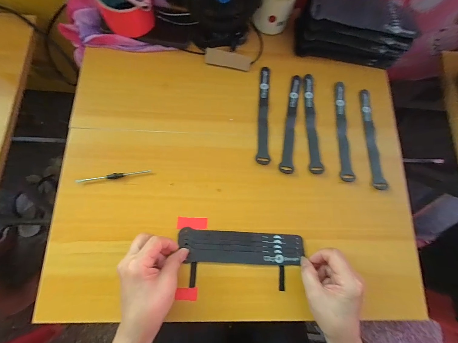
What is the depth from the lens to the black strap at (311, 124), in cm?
37.6
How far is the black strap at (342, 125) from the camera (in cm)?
37.2
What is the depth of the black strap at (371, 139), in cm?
37.7
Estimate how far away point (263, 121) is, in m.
0.375
